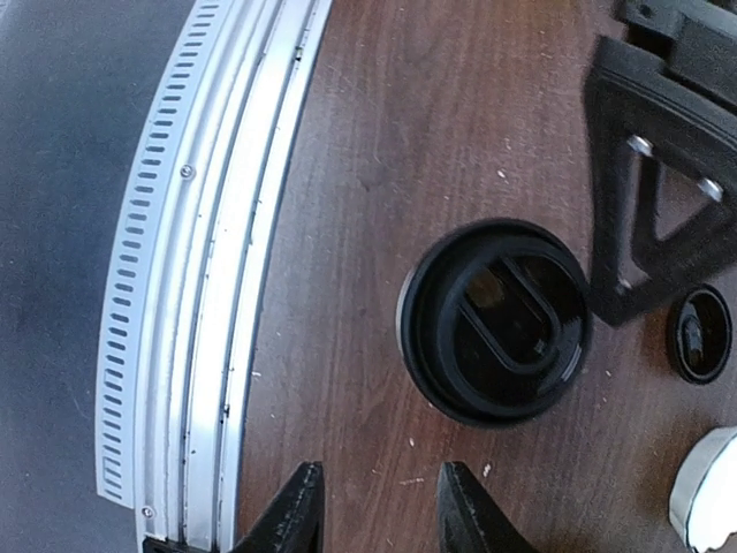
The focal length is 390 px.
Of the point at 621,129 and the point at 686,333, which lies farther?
the point at 686,333

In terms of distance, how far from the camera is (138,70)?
10.51 inches

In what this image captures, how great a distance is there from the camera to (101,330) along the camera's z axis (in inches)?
9.90

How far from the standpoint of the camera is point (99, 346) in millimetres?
251

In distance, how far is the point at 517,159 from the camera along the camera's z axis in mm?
279

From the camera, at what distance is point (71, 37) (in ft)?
0.874

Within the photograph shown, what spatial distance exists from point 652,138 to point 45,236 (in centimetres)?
39.4

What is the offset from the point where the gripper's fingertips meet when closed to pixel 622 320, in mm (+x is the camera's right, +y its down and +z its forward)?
(81, -39, 20)

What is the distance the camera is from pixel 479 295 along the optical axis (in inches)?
5.61

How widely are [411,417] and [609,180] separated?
21.5 cm

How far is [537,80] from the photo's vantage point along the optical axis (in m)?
0.285

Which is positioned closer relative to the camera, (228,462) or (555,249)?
(555,249)

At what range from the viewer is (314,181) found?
0.886 feet

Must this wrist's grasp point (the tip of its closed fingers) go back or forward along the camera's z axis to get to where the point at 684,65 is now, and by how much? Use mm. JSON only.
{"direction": "back", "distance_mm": 30}

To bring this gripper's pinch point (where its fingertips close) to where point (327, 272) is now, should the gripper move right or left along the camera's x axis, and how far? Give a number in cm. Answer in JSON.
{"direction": "left", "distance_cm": 3.4}

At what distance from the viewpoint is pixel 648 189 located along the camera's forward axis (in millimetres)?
129

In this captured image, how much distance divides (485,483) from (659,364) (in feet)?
0.604

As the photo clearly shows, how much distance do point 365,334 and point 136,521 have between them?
25.8 cm

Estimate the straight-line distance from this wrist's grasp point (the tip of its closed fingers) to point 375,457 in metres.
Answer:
0.184

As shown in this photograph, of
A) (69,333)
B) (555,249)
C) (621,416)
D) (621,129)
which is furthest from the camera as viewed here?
(621,416)

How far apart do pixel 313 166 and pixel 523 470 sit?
0.280m

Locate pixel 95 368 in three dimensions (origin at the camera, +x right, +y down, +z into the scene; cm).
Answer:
(-22.1, 7.5, 24.9)

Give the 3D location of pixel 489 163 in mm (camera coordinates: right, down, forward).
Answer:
(87, -83, 277)

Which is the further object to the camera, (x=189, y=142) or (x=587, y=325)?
(x=189, y=142)

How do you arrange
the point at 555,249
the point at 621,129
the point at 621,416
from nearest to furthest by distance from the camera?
the point at 621,129 < the point at 555,249 < the point at 621,416

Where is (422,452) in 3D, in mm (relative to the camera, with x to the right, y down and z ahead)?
(34, 129, 261)

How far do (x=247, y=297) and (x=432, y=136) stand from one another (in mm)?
178
